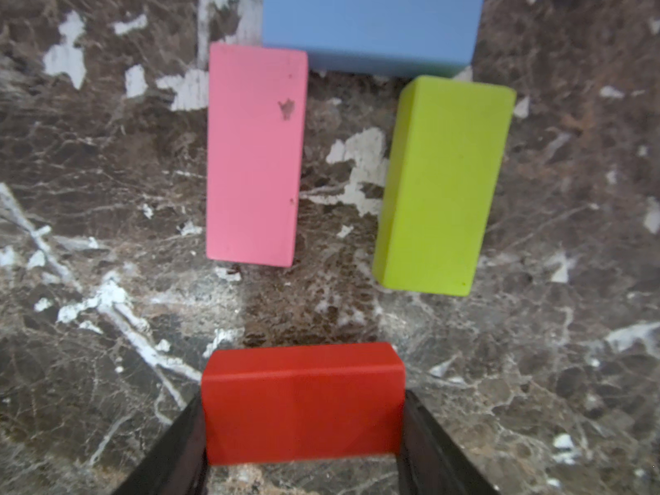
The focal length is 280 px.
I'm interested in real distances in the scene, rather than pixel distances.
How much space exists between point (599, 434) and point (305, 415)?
5.25 inches

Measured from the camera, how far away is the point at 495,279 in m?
0.113

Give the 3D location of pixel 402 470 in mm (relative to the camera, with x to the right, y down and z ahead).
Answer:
(22, 66, 91)

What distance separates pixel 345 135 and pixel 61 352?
14.2 cm

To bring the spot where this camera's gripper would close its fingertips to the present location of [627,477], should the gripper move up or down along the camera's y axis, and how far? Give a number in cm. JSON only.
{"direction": "down", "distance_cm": 4.4}

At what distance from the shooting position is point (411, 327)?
0.115m

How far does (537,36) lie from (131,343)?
181 mm

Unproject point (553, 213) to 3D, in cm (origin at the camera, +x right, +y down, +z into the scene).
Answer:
(8.1, -1.1, 11.0)

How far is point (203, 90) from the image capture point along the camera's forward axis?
0.092 m

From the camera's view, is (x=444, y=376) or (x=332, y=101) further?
(x=444, y=376)

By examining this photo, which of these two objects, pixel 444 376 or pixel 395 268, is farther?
pixel 444 376

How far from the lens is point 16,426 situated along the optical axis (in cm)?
11.2

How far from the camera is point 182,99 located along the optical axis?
92 millimetres

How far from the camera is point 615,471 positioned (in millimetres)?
135

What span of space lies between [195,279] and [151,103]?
0.061 meters

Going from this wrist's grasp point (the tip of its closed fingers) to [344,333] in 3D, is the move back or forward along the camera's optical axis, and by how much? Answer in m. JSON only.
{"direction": "forward", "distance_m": 0.019}

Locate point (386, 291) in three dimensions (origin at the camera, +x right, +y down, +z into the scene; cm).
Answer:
(2.1, 1.6, 11.1)

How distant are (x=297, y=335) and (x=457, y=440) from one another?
0.084 meters

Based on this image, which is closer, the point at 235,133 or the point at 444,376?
the point at 235,133

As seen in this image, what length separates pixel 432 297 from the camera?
0.113 metres

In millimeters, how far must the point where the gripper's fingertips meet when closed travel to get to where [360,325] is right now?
35

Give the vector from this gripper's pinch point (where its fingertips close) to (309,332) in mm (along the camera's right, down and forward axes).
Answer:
(0, -19, 18)

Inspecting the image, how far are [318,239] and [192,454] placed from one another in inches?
2.86

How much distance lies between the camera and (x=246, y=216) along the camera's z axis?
0.284 feet

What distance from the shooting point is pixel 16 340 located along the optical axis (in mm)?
104
